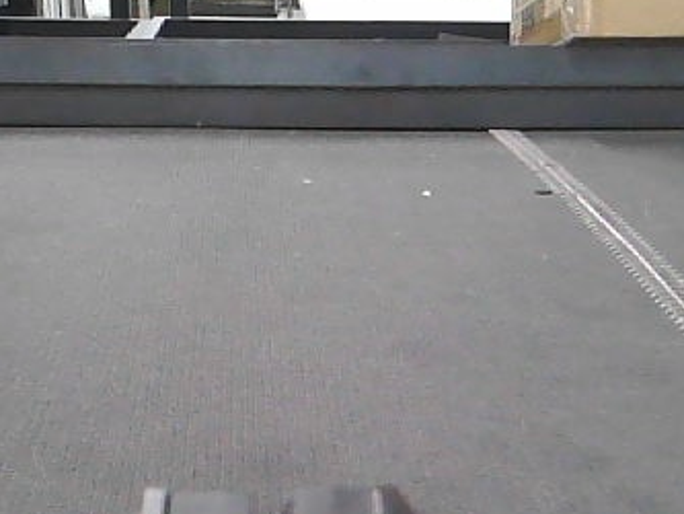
Could you work out the distance between the point at (x=72, y=486) and the point at (x=444, y=500) (cm)? Leave out the unit. Answer: 14.9
depth of the point at (x=434, y=138)
(Unit: cm) Leave out the unit. Answer: 96.4
The point at (x=124, y=406) from the point at (x=313, y=103), distance (cm)? Leave out the unit. Answer: 56.7
How far apart, point to point, are the point at (x=506, y=473) and the point at (x=399, y=434) (cm)? Leave out the unit. Answer: 5.2
Which of the point at (x=124, y=406) or the point at (x=313, y=103) is the shorter distance from the camera? Answer: point at (x=124, y=406)
i need the depth for the point at (x=444, y=500)
(Unit: cm) Leave out the unit. Answer: 40.4
camera to the point at (x=506, y=473) distance pls
(Unit: cm) Leave out the unit. Answer: 42.5
Depth reading at the point at (x=72, y=486) (cm)? Leave out the unit. Answer: 40.0
